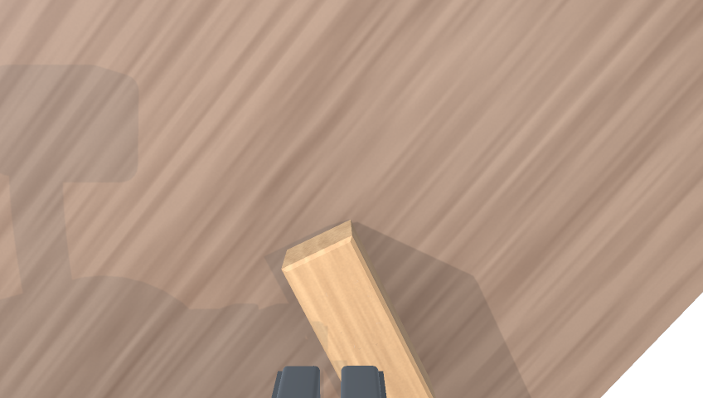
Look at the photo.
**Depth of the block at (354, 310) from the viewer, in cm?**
Roughly 19.8 cm.

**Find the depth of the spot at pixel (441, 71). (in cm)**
That's 20.9 cm.

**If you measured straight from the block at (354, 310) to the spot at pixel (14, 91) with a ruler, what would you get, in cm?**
Just about 13.8 cm.

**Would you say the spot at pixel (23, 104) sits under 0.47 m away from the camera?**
Yes

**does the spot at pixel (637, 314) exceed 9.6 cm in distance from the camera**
Yes

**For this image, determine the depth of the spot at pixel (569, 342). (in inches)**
Maybe 9.0 in.

